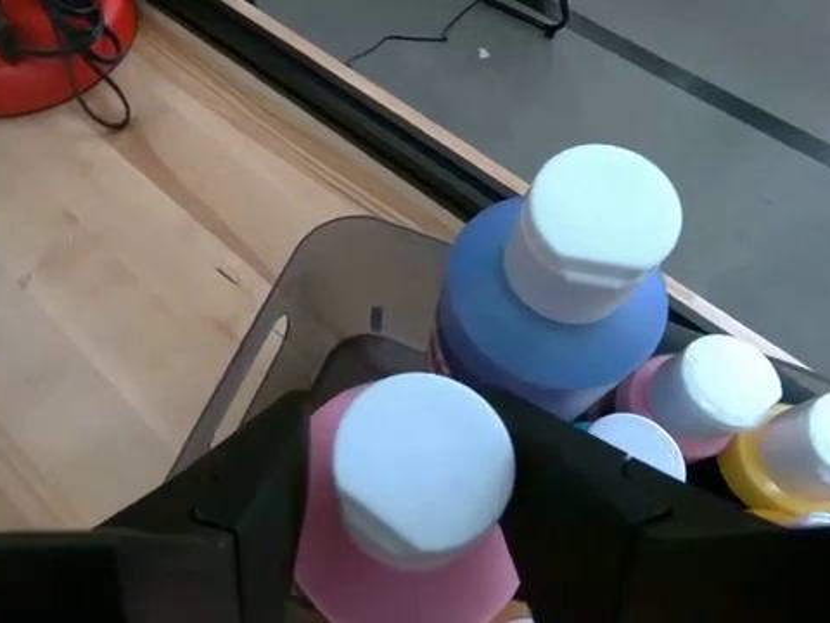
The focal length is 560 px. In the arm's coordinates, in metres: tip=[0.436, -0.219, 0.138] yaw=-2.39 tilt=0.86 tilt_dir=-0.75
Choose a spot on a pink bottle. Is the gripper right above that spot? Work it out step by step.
Pink bottle: pixel (412, 485)
Where the gripper would land: (405, 407)
Gap right in the picture ≈ 0.001 m
Gap up in the picture ≈ -0.019 m
Picture right, in the arm's axes = (cos(yaw), sin(yaw)) = (cos(-2.39), sin(-2.39)) = (-0.731, -0.683)
Picture up, in the arm's axes = (-sin(yaw), cos(yaw)) = (0.683, -0.731)
Move = gap right · picture right + gap up · picture up = 0.001 · (-0.731, -0.683) + (-0.019) · (0.683, -0.731) = (-0.014, 0.013) m
Target = tip + move = (0.436, -0.219) + (-0.014, 0.013) = (0.422, -0.206) m
Length of the move = √((-0.014)² + 0.013²) = 0.019 m
Lined up (within 0.02 m)? 0.019 < 0.02, so yes
